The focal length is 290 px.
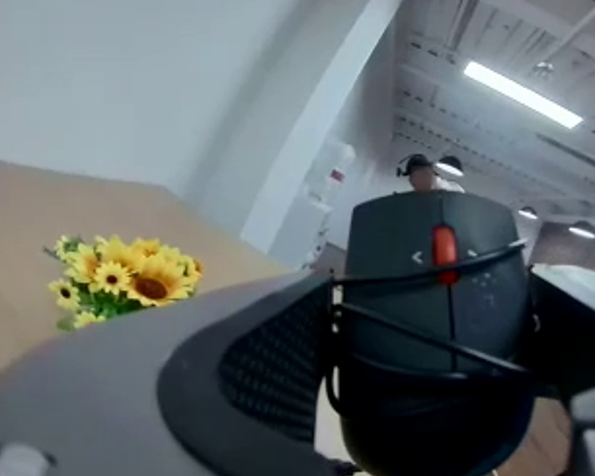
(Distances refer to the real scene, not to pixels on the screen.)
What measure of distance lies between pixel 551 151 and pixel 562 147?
26.6 cm

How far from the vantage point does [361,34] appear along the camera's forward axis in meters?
1.32

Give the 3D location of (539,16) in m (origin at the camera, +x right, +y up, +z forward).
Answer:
(1.440, 1.333, 1.038)

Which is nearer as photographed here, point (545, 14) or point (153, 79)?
point (153, 79)

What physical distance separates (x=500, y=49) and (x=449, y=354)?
3255 millimetres

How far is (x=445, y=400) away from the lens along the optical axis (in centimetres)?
9.3

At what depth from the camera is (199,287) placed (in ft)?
2.32

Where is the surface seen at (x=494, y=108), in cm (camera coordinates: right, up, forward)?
(252.9, 161.4, 300.0)

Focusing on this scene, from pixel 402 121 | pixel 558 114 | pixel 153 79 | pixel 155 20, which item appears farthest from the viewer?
pixel 402 121

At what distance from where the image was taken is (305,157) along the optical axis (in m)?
1.65

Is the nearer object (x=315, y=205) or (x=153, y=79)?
(x=153, y=79)

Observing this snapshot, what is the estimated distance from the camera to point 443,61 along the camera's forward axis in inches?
112.24

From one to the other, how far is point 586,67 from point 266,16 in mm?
2766

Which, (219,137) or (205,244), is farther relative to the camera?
(219,137)

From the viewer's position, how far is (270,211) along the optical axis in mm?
1636

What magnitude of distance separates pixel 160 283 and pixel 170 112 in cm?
80.4

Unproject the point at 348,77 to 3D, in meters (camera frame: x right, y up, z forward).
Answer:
(0.245, 0.917, 1.536)

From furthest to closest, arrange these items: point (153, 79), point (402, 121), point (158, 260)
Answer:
point (402, 121)
point (153, 79)
point (158, 260)

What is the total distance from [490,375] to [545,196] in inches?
226.40

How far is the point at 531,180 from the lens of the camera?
4010mm

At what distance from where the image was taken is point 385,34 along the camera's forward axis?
7.793ft

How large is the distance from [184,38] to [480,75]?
2213mm

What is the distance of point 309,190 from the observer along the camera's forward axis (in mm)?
2171
